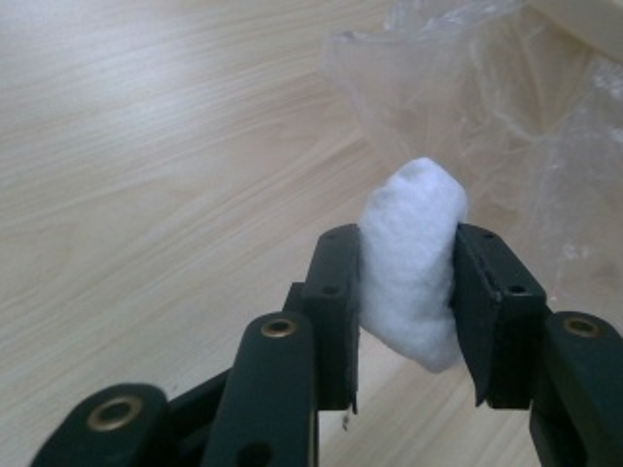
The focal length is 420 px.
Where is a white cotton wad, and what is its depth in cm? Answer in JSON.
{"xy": [415, 207], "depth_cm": 10.4}
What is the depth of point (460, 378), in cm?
18.4
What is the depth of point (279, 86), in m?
0.29
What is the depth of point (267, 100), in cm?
27.6
